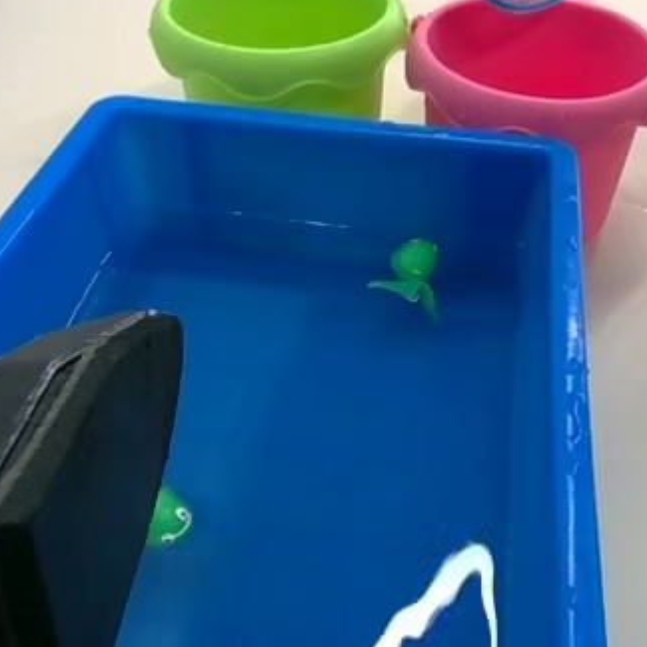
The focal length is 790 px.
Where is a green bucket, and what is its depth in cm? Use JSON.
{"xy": [246, 18], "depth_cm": 40.7}
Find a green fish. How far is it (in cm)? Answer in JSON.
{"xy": [414, 258], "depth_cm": 32.6}
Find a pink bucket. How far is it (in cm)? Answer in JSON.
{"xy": [570, 70], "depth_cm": 38.9}
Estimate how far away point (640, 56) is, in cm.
36.1
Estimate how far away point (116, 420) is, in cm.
7.6
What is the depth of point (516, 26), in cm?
38.4
